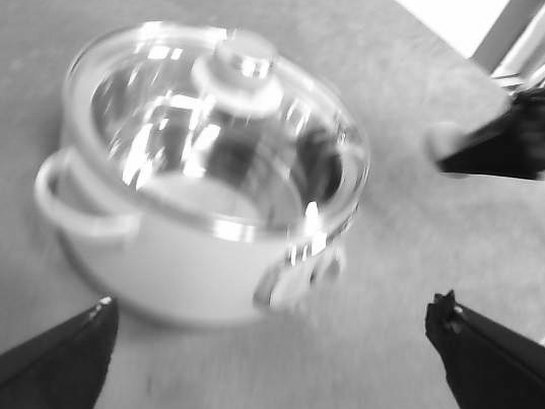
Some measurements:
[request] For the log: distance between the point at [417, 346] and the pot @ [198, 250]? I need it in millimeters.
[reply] 269
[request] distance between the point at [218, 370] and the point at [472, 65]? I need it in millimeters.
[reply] 897
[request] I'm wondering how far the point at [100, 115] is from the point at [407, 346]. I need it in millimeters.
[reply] 345
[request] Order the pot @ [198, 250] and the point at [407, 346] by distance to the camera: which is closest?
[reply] pot @ [198, 250]
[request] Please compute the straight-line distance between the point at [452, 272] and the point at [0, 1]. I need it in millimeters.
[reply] 663
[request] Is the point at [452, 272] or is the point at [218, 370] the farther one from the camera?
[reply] point at [452, 272]
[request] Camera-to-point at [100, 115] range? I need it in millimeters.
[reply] 348
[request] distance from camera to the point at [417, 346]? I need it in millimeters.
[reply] 450
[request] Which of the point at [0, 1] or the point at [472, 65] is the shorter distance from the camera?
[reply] point at [0, 1]
